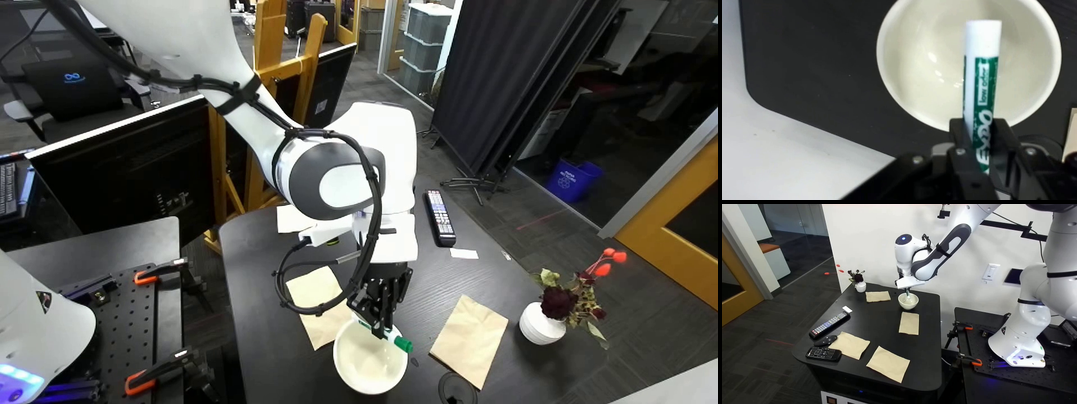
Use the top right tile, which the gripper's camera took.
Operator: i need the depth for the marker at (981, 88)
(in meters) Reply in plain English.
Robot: In camera coordinates, the marker at (981, 88) has a depth of 0.148 meters.
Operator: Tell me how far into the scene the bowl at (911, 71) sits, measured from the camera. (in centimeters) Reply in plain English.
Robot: In this image, the depth of the bowl at (911, 71) is roughly 24.1 centimeters.
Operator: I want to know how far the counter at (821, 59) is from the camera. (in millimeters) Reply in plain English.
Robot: The depth of the counter at (821, 59) is 314 millimeters.
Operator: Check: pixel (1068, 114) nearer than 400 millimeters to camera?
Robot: Yep
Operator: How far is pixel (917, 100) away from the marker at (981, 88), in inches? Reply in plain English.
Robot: The real-world distance between pixel (917, 100) and the marker at (981, 88) is approximately 3.7 inches.
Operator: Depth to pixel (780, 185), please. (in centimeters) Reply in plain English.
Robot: Along the camera's viewing axis, pixel (780, 185) is 44.1 centimeters out.
